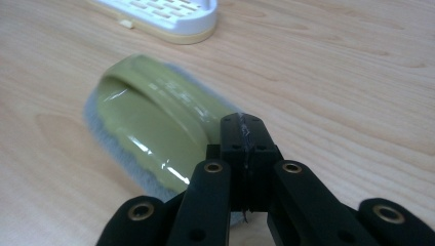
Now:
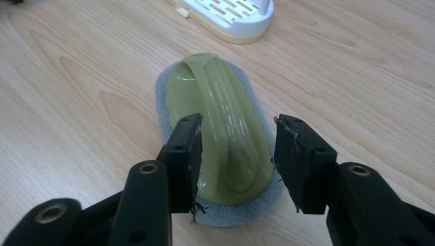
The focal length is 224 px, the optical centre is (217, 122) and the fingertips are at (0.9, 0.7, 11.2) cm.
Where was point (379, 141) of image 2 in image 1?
[350, 113]
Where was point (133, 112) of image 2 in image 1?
[76, 130]
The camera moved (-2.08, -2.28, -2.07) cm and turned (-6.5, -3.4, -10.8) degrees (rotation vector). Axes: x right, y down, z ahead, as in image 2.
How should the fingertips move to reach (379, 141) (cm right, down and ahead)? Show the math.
Match in image 1: (350, 113)
Lens distortion: small
Corrected for the turn = (350, 113) rotated by (6.5, 3.4, 10.8) degrees = (371, 114)
Shift in y = 114 − 141 = -27 px
Pixels from centre = 114 − 122 = -8 px
Depth = (focal length × move down − pixels from centre × move ahead) / shift = (224 × (-2.28) − (-8) × (-2.07)) / (-27) = (-510.72 − 16.56) / (-27) = -527.28 / (-27) = 19.5 cm
Right of the camera = (x − centre x) × depth / focal length = (379 − 217) × 19.5 / 224 = 14.1 cm
Down from the camera = (y − centre y) × depth / focal length = (141 − 122) × 19.5 / 224 = 1.7 cm
Offset = (right, down, depth) − fingertips = (14.1, 1.7, 19.5) − (0.9, 0.7, 11.2) = (13.2, 1.0, 8.3) cm
Between the fingers? no
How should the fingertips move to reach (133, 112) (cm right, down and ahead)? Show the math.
Match in image 1: (76, 130)
Lens distortion: small
Corrected for the turn = (76, 130) rotated by (6.5, 3.4, 10.8) degrees = (96, 80)
Shift in x = 96 − 133 = -37 px
Pixels from centre = 96 − 217 = -121 px
Depth = (focal length × move right − pixels from centre × move ahead) / shift = (224 × (-2.08) − (-121) × (-2.07)) / (-37) = (-465.92 − 250.47) / (-37) = -716.39 / (-37) = 19.4 cm
Right of the camera = (x − centre x) × depth / focal length = (133 − 217) × 19.4 / 224 = -7.3 cm
Down from the camera = (y − centre y) × depth / focal length = (112 − 122) × 19.4 / 224 = -0.9 cm
Offset = (right, down, depth) − fingertips = (-7.3, -0.9, 19.4) − (0.9, 0.7, 11.2) = (-8.2, -1.6, 8.2) cm
Between the fingers? no
